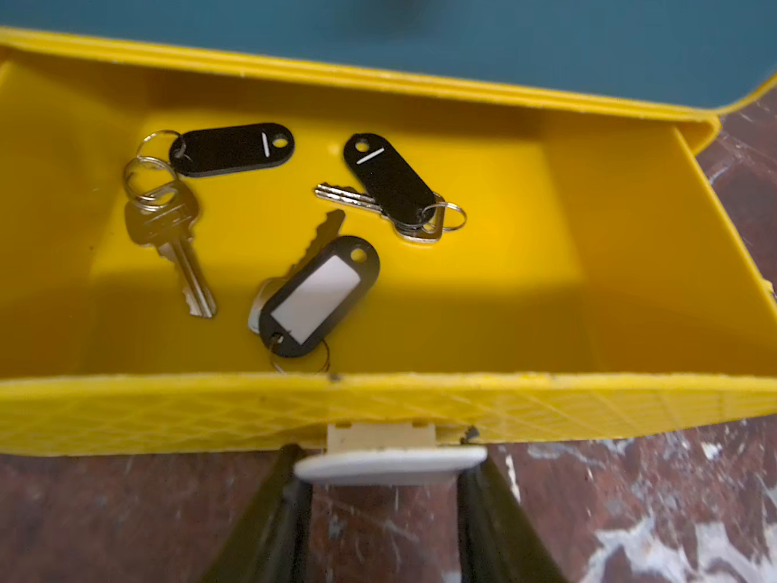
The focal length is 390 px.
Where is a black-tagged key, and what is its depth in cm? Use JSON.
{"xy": [247, 147], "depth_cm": 16.0}
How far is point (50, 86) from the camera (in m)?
0.10
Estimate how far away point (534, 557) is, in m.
0.06
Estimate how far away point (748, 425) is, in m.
0.15
